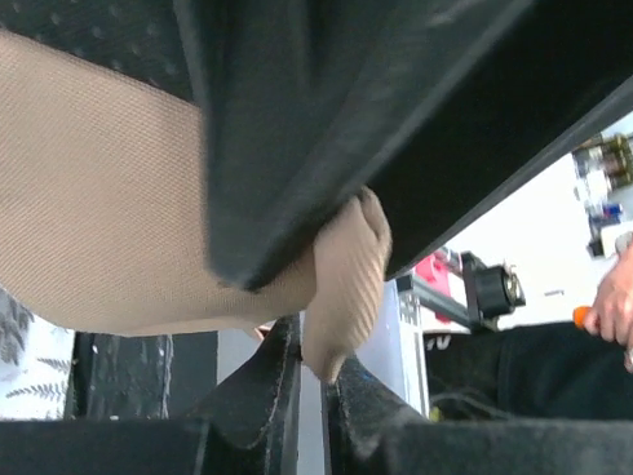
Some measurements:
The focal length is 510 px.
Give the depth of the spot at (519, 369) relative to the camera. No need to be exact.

around 96 cm

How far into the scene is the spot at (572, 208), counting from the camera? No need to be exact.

around 210 cm

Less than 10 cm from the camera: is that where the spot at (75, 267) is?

nope

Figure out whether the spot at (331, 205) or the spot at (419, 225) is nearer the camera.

the spot at (331, 205)

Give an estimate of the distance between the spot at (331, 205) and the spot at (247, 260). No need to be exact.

around 2 cm

